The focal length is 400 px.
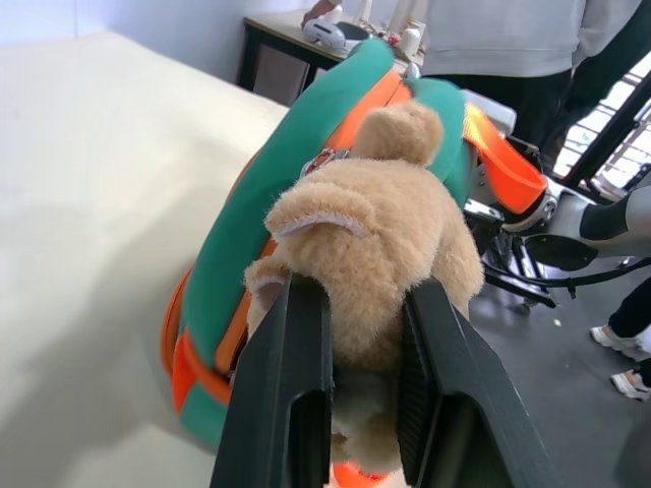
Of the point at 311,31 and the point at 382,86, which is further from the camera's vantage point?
the point at 311,31

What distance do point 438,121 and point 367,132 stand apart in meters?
0.021

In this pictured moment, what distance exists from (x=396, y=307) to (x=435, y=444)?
0.024 metres

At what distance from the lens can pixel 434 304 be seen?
0.072m

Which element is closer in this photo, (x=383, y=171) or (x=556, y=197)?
(x=383, y=171)

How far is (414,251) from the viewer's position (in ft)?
0.255

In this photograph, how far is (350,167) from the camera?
96 millimetres

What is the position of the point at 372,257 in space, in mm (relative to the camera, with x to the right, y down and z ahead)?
(9, 2, 76)

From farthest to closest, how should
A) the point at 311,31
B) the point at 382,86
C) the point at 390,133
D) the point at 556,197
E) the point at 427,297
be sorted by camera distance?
the point at 311,31, the point at 556,197, the point at 382,86, the point at 390,133, the point at 427,297

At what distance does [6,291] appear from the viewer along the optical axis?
0.873 feet

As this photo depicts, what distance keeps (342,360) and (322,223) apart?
0.087ft

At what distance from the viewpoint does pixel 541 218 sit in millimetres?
348

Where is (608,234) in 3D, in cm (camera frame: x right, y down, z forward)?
(24.3, -0.9, 34.0)

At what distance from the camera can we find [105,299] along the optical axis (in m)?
0.286

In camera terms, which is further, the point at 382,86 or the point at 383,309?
the point at 382,86

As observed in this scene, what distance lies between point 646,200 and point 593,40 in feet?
2.619

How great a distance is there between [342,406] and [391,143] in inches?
2.68

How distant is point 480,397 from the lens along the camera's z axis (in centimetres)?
5.9

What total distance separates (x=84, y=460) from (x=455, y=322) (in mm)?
226

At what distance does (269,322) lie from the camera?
7.0 centimetres

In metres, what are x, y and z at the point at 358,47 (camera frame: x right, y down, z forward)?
(0.017, -0.101, 0.202)

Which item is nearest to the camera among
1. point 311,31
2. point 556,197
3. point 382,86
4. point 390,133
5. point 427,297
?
point 427,297

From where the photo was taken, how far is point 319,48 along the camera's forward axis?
112.3cm
